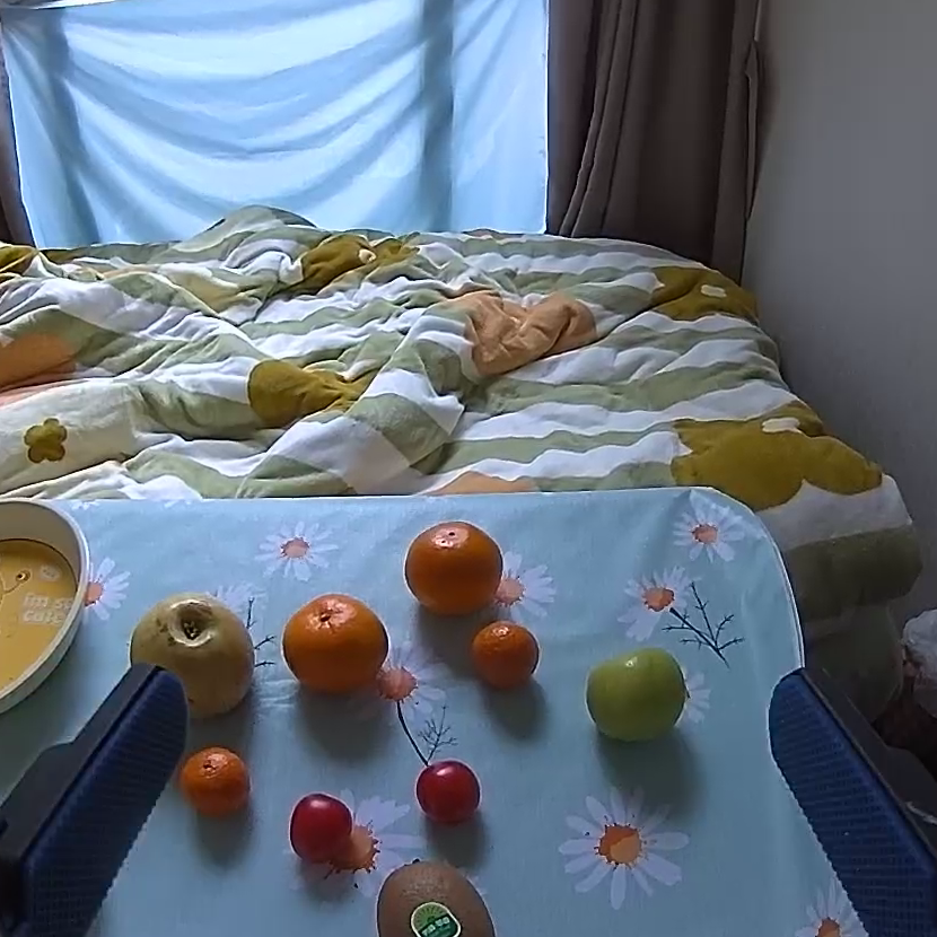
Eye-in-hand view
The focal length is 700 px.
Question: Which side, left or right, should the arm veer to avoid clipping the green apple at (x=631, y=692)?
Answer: left

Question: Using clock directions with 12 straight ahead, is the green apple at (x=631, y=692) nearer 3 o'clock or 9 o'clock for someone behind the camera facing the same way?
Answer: 3 o'clock

